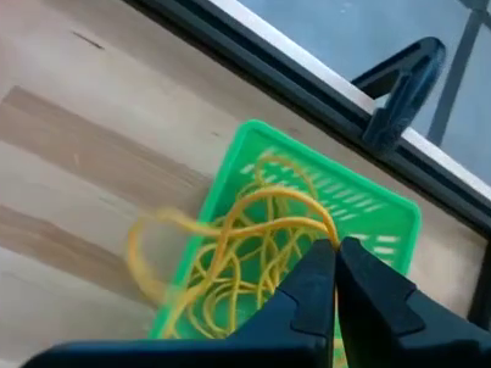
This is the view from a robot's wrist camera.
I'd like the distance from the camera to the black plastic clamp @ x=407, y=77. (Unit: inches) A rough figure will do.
Depth: 11 inches.
